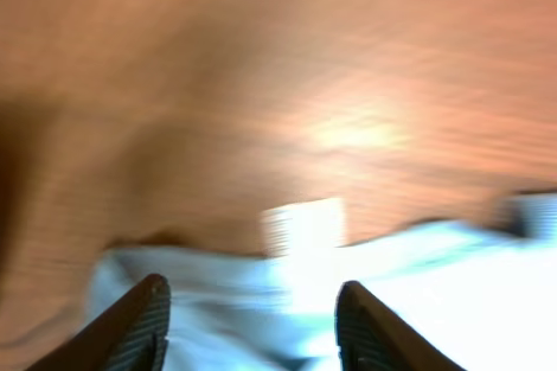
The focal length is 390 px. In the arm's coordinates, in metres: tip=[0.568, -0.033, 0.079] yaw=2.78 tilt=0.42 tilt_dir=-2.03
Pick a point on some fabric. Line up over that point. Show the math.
Fabric: at (517, 301)
Spot straight below the gripper: (246, 226)
Error right in the picture ≈ 0.129 m
Error up in the picture ≈ -0.036 m
Picture right, in the arm's axes = (cos(yaw), sin(yaw)) = (cos(2.78), sin(2.78)) = (-0.935, 0.354)
Picture up, in the arm's axes = (-sin(yaw), cos(yaw)) = (-0.354, -0.935)
Move = error right * picture right + error up * picture up = 0.129 * (-0.935, 0.354) + (-0.036) * (-0.354, -0.935) = (-0.108, 0.079) m
New position = tip + move = (0.568, -0.033) + (-0.108, 0.079) = (0.460, 0.046) m
Length of the move = sqrt((-0.108)^2 + 0.079^2) = 0.134 m
Already lined up (within 0.02 m)? 0.134 >= 0.02, so no
